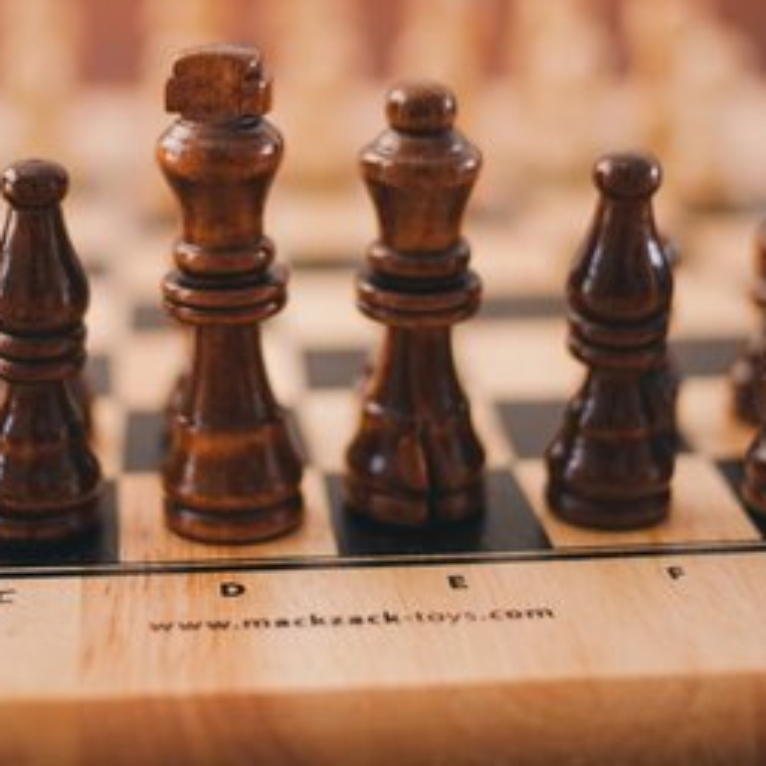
Distance of the light wooden chess piece located at column 315, row 28 from camera < 150 cm?
Answer:
Yes
What's the distance to point column 580, row 484 from the camera position?
Answer:
44.5 cm
What is the distance between the chess piece located at column 224, row 306 and the light wooden chess piece located at column 315, row 28, measured point to point?
Answer:
19.3 cm
How much distance separates the camera from the chess piece located at column 224, row 306?
Answer:
43.6 cm
